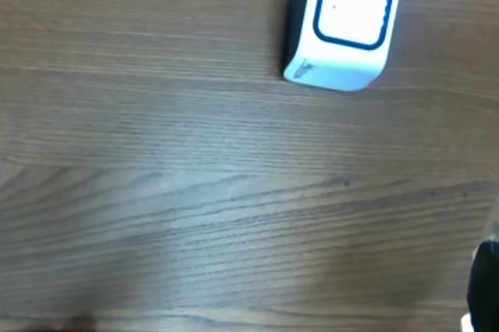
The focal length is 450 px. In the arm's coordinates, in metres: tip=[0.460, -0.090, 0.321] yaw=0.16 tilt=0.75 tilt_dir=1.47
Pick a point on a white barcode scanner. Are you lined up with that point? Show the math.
White barcode scanner: at (344, 3)
Going straight down, the gripper lands at: (139, 238)
Offset right in the picture ≈ 0.170 m
Offset up in the picture ≈ 0.211 m
Picture right, in the arm's axes = (cos(yaw), sin(yaw)) = (cos(0.16), sin(0.16)) = (0.987, 0.159)
Picture up, in the arm's axes = (-sin(yaw), cos(yaw)) = (-0.159, 0.987)
Move = offset right · picture right + offset up · picture up = 0.170 · (0.987, 0.159) + 0.211 · (-0.159, 0.987) = (0.134, 0.235) m
Target = tip + move = (0.460, -0.090) + (0.134, 0.235) = (0.594, 0.145) m
Length of the move = √(0.134² + 0.235²) = 0.271 m
Lined up (within 0.02 m)? 0.271 ≥ 0.02, so no
